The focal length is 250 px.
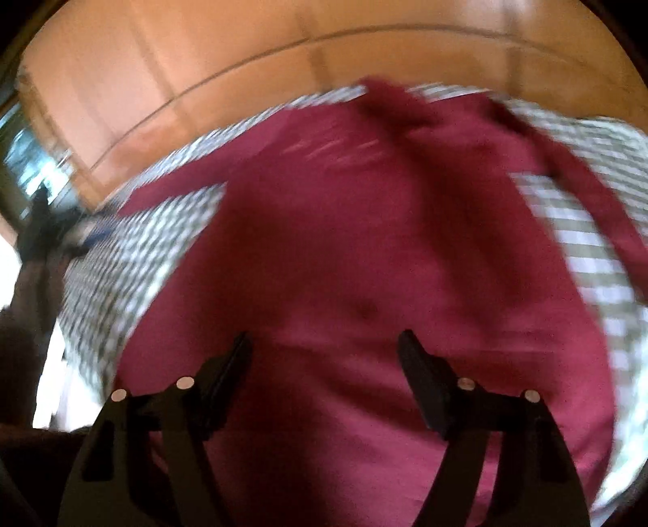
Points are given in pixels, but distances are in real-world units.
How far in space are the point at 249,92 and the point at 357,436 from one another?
643 mm

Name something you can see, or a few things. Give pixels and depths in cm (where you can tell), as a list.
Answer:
- dark red long-sleeved garment (365, 251): 17.9 cm
- wooden panel (182, 61)
- green-and-white checked cloth (134, 260): 31.0 cm

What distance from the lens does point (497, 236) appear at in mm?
150

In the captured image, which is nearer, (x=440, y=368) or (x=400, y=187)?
(x=440, y=368)

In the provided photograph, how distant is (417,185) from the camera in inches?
7.68

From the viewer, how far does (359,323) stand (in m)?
0.153

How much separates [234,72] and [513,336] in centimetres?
66.1

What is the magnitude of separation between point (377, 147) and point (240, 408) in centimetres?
26.2

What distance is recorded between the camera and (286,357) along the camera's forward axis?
0.152m

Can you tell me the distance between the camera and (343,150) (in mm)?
246

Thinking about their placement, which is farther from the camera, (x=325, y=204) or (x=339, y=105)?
(x=339, y=105)

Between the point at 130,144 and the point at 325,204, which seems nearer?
the point at 325,204

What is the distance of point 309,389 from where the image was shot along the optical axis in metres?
0.135

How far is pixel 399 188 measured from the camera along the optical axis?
20.0 centimetres

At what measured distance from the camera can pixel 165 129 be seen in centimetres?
54.7

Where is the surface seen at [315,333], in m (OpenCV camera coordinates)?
(-0.005, 0.038, 0.157)

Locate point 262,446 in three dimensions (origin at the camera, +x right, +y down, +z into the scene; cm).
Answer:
(-3.6, 10.3, 12.1)

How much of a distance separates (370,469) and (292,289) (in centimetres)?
13.0
